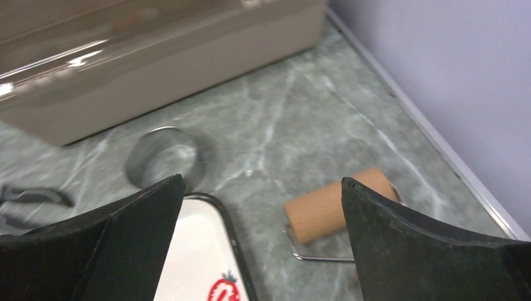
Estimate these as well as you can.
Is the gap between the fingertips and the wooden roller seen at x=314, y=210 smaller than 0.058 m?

Nope

